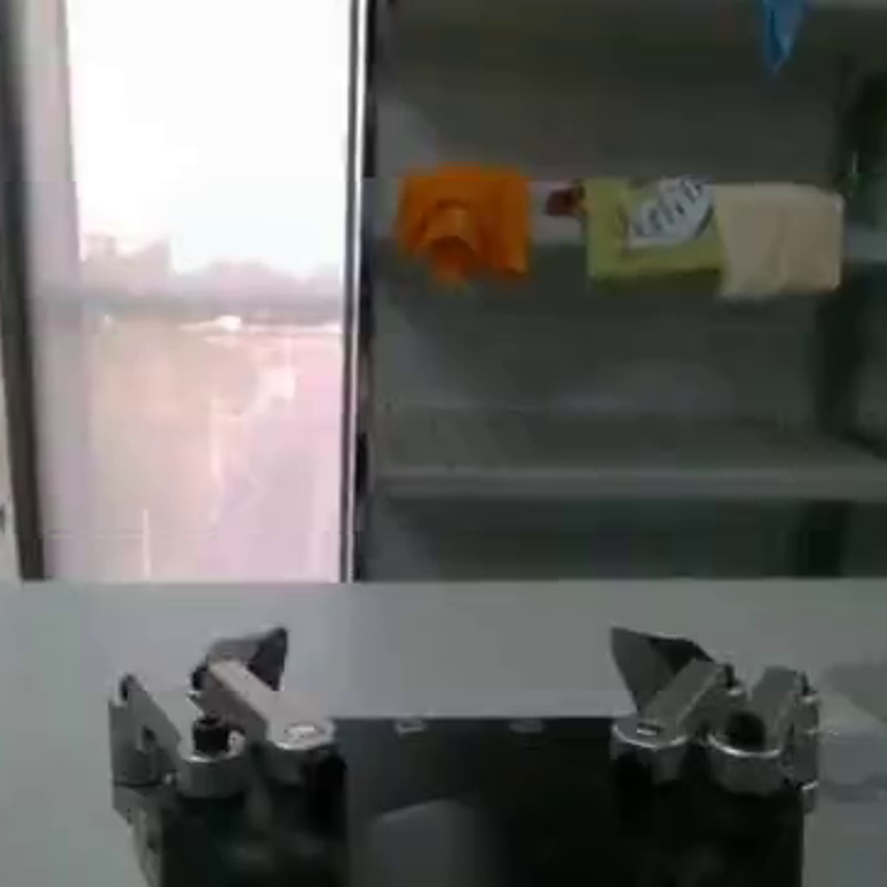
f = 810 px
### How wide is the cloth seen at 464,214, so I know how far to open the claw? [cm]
Looks like 18.4 cm.

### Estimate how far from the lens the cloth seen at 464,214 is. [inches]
It's 42.6 in away.

